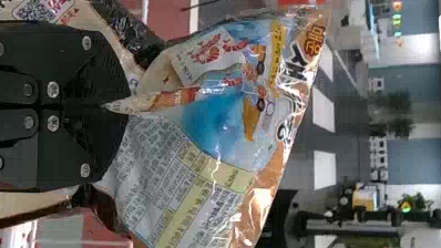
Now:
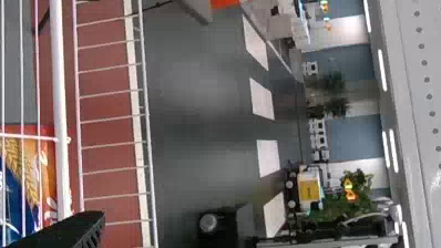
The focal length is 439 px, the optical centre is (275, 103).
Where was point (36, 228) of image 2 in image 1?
out of view
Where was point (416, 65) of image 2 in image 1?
out of view
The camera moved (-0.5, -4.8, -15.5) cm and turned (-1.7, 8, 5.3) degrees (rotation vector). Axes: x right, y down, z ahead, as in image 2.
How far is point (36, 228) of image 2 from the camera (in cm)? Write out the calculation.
Same point in image 1: out of view, so can't triangulate
Depth by eye ≈ 42.2 cm
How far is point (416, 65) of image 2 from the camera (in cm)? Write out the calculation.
Same point in image 1: out of view, so can't triangulate
Depth by eye ≈ 39.7 cm
